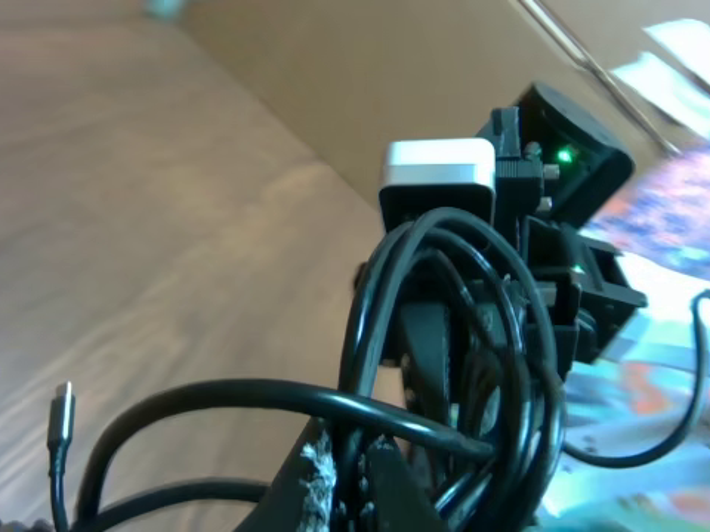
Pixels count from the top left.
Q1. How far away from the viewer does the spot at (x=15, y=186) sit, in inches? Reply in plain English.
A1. Relative to the camera, the spot at (x=15, y=186) sits at a depth of 19.0 in.

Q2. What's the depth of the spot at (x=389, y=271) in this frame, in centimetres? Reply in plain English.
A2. The spot at (x=389, y=271) lies at roughly 11.3 cm from the camera.

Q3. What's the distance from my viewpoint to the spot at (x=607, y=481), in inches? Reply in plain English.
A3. The estimated depth of the spot at (x=607, y=481) from the camera is 15.7 in.

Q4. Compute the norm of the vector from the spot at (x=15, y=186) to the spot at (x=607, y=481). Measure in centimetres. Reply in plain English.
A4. From the spot at (x=15, y=186) to the spot at (x=607, y=481) it is 61.8 cm.

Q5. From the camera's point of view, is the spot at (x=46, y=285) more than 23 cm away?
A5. Yes

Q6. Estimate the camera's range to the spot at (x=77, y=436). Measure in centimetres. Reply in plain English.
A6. In this image, the depth of the spot at (x=77, y=436) is roughly 38.4 cm.

